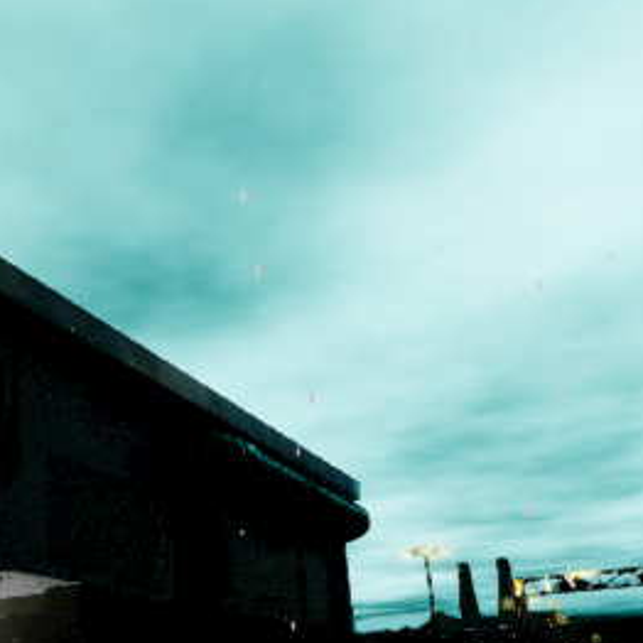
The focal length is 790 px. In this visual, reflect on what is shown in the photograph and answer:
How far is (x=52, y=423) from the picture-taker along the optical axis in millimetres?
16029

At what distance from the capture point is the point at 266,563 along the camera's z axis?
80.9ft

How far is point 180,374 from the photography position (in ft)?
64.9

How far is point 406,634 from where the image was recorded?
7308cm

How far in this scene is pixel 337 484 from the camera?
95.9ft

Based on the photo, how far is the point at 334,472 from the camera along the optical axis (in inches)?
1153
